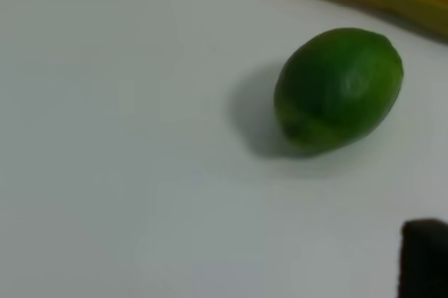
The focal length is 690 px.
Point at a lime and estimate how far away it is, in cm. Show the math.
Pixel: (339, 85)
Edges: (278, 117), (398, 57)
Apparent size = sqrt((398 - 278)**2 + (117 - 57)**2) = 134 px
Real size ~ 7.7 cm
Distance from the camera = focal length * real size / apparent size = 690 * 7.7 / 134 = 39.6 cm
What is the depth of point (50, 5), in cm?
52.5
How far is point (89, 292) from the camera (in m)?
0.379
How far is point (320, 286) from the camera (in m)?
0.374
